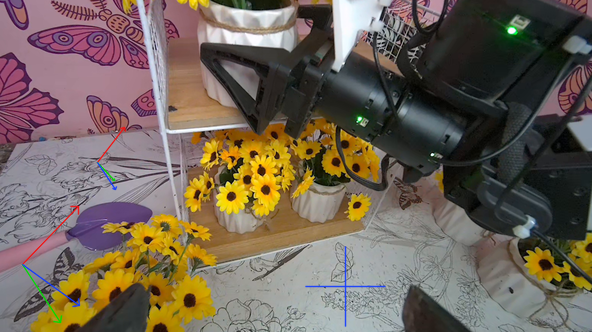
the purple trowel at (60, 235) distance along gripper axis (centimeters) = 21.9
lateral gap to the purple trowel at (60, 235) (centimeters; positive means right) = -31.0
